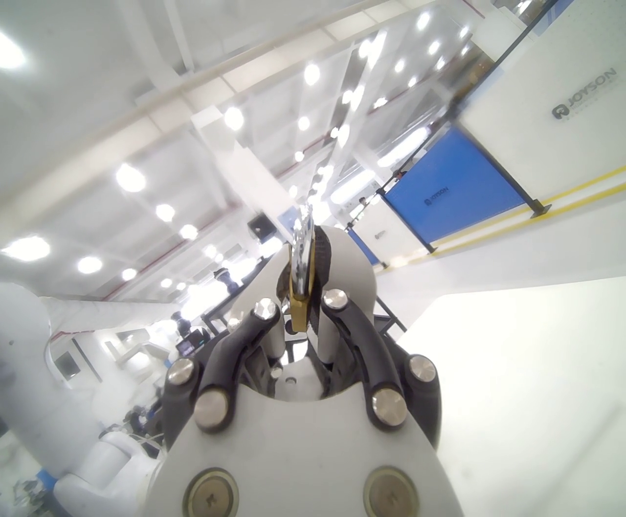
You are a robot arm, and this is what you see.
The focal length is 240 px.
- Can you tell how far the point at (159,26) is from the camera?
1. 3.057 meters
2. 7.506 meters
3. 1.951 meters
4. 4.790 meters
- 3
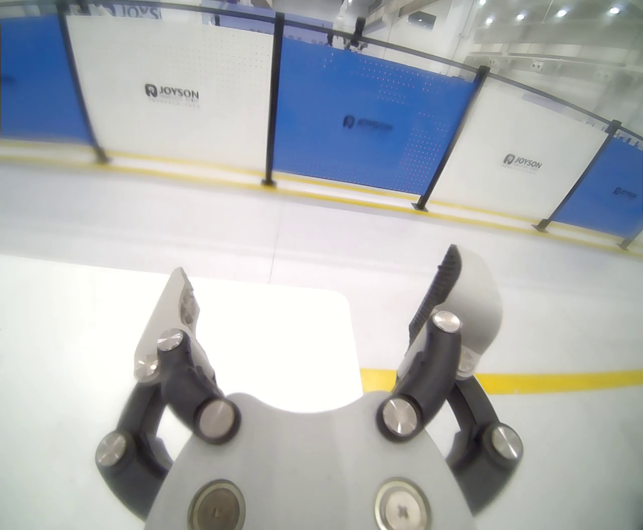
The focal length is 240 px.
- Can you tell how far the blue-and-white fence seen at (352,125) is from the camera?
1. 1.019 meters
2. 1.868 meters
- 2
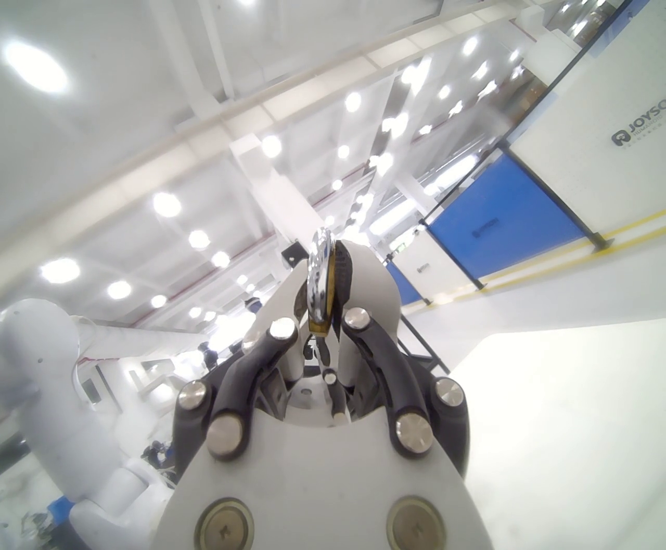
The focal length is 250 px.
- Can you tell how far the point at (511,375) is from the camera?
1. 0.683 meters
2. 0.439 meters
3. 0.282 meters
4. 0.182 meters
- 2
